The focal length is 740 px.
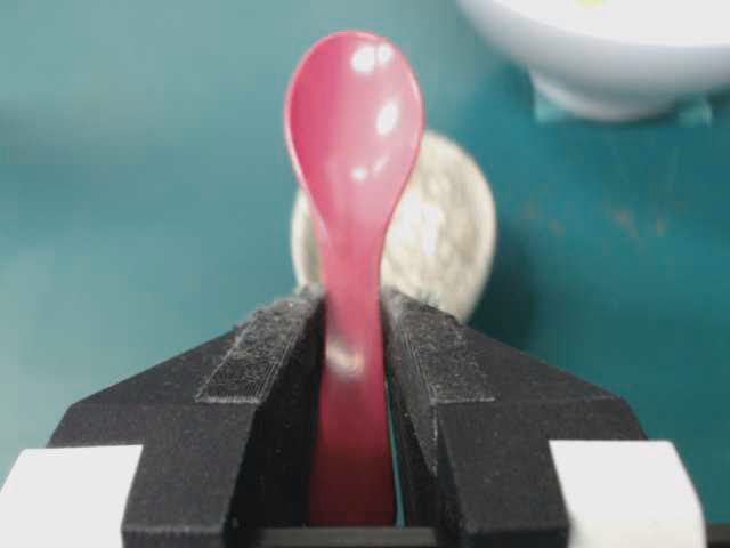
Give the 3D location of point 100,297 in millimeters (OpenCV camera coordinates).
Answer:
(-89, 4, 255)

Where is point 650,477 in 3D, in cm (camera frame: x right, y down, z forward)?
(3.0, 2.0, 7.6)

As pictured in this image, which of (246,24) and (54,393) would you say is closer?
(54,393)

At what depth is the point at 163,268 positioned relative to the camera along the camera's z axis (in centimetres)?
26.1

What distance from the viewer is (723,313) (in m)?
0.235

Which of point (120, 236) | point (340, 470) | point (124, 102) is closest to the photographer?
point (340, 470)

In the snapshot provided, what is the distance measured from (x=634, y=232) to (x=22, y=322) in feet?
0.695

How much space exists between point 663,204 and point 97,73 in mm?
241

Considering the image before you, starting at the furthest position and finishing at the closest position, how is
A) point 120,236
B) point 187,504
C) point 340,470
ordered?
point 120,236
point 340,470
point 187,504

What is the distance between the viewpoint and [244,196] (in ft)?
0.911

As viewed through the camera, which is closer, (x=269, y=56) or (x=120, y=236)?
(x=120, y=236)

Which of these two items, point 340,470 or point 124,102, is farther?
point 124,102

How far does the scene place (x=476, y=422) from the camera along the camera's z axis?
85mm

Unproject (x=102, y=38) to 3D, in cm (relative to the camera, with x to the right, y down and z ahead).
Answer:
(-11.9, -11.4, 34.1)

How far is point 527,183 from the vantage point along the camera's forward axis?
0.894ft

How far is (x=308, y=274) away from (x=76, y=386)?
8.3 centimetres

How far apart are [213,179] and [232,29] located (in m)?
0.094

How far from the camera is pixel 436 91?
30.5cm

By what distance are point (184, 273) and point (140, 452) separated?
183 millimetres

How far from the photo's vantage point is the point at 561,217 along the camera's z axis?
0.860ft

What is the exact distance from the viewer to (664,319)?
0.773 feet

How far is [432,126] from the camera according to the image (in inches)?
11.52

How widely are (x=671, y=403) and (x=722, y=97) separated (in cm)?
14.0
